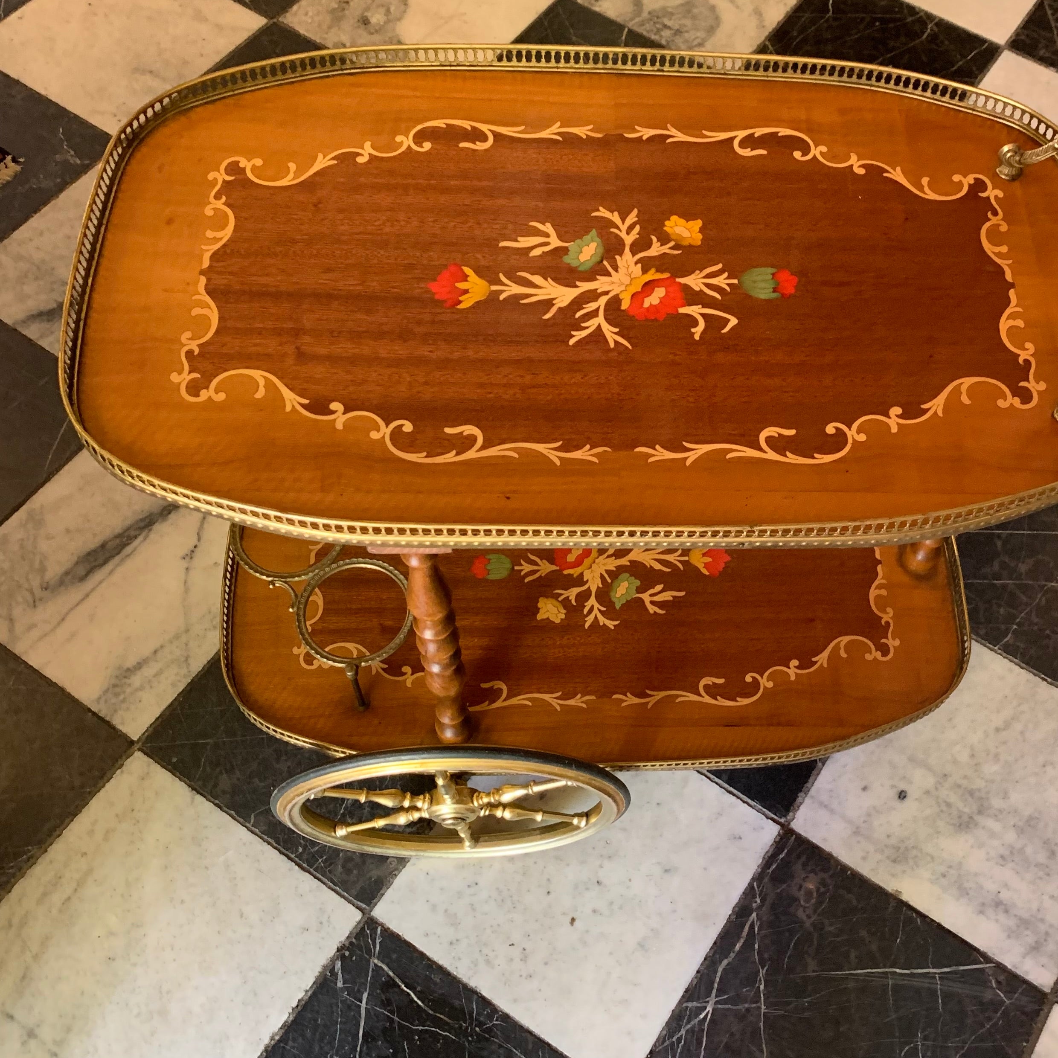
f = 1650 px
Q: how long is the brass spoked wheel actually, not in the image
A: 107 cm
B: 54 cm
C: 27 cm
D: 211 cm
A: C
